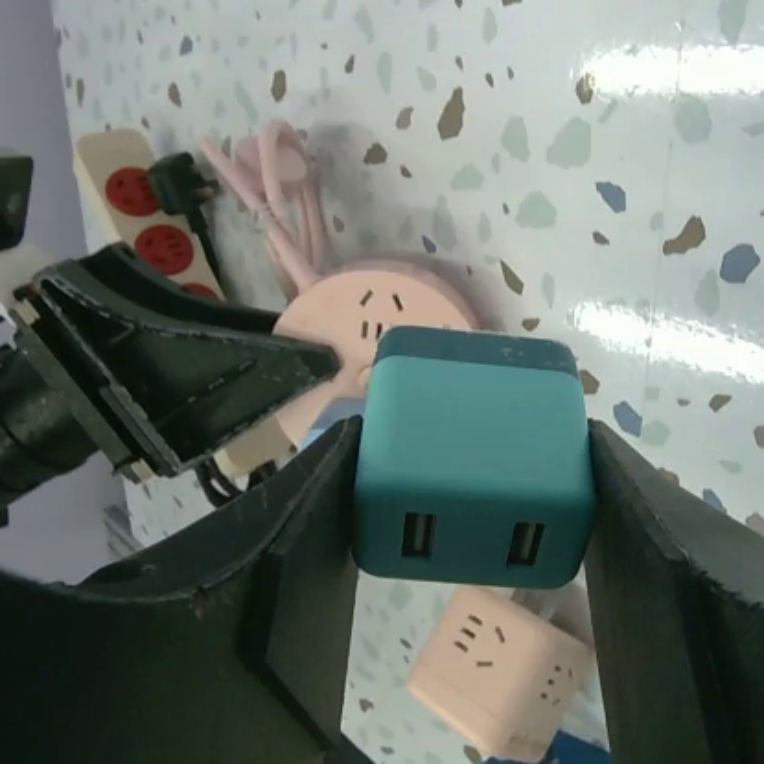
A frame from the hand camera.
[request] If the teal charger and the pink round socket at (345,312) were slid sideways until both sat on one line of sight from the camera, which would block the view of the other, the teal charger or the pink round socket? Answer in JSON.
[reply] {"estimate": "the teal charger"}
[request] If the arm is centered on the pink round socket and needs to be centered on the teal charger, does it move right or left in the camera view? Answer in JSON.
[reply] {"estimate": "right"}
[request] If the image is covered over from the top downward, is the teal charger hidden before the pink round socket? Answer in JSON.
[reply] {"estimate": "no"}
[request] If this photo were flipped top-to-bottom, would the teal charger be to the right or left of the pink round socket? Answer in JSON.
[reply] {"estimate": "right"}
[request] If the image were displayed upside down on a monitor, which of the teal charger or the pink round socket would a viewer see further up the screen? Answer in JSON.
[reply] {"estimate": "the teal charger"}
